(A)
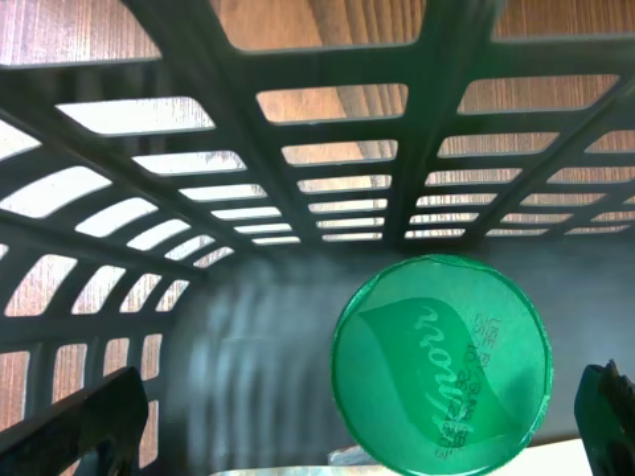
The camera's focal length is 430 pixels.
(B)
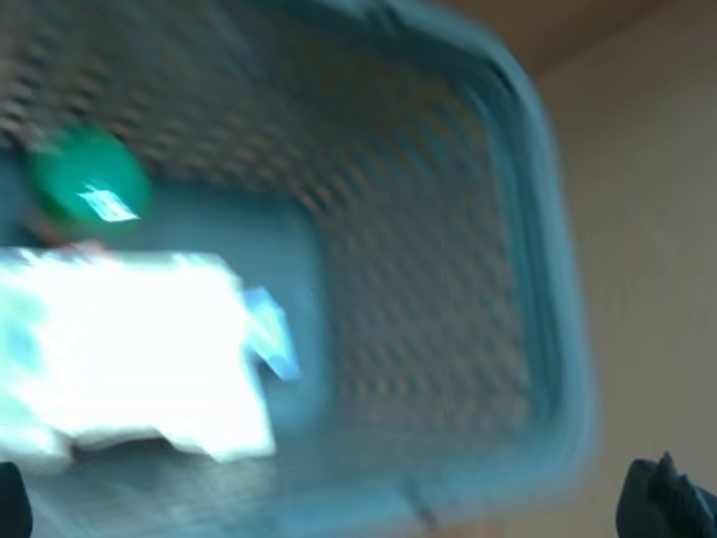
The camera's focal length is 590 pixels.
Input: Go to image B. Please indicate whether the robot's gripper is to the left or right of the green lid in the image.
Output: right
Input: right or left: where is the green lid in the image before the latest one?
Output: right
